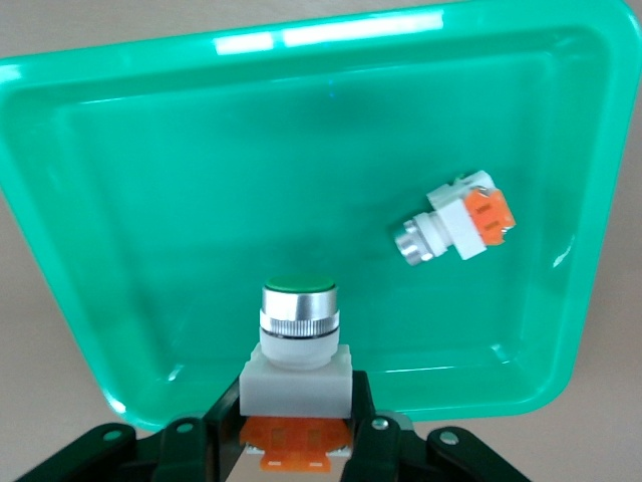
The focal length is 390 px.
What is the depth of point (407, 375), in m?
0.296
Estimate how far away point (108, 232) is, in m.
0.254
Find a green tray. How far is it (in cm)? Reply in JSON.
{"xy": [151, 201], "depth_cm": 24.5}
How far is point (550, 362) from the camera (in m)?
0.259
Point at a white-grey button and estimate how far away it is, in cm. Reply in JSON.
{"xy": [298, 346], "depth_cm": 12.7}
